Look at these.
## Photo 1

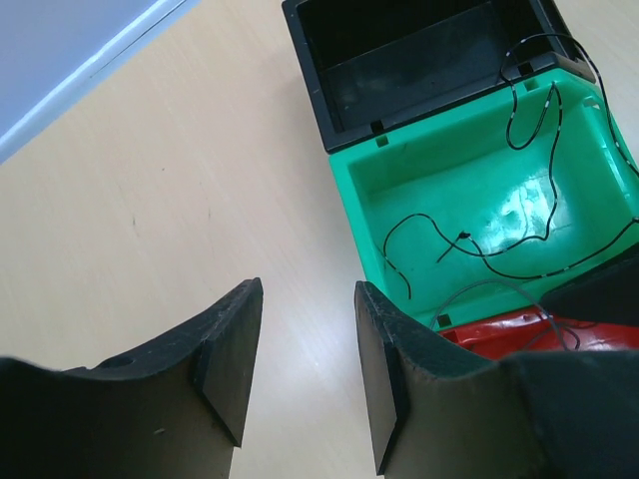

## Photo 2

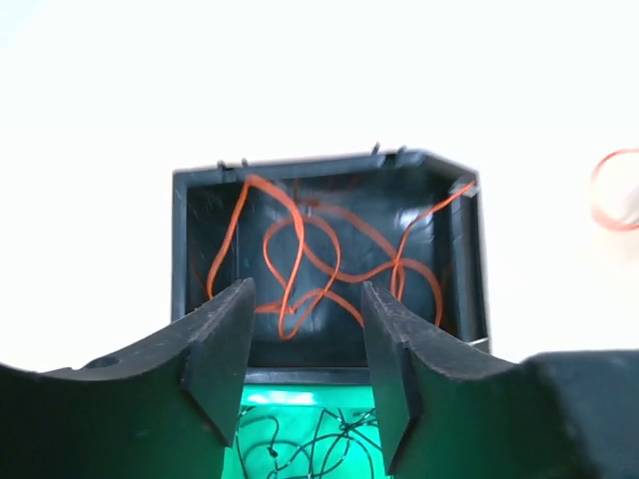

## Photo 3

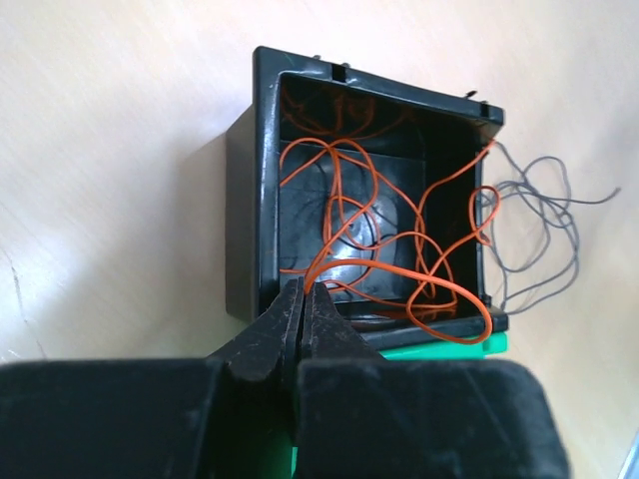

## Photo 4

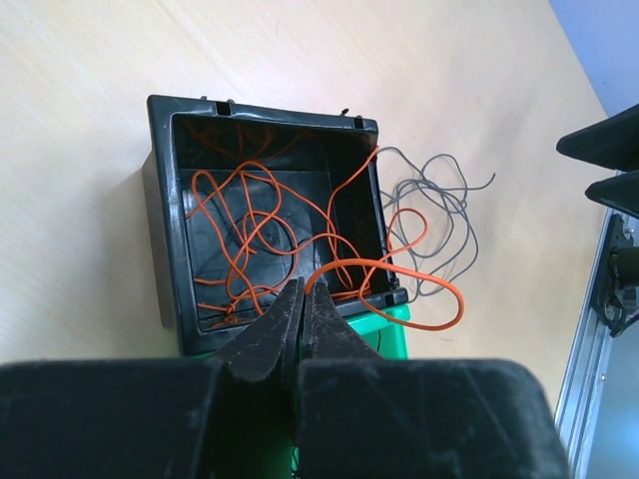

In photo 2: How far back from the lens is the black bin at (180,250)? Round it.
Around 22 centimeters
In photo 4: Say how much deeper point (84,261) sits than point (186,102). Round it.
Around 3 centimeters
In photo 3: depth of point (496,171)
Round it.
Around 32 centimeters
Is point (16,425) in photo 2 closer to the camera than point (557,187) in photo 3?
Yes
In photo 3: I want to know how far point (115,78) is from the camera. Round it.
Around 19 centimeters
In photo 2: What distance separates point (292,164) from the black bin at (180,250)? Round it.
Around 8 centimeters
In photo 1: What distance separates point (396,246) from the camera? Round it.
Around 30 centimeters
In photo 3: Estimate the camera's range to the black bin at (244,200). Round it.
Around 18 centimeters
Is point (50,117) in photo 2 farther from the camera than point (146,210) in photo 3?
Yes
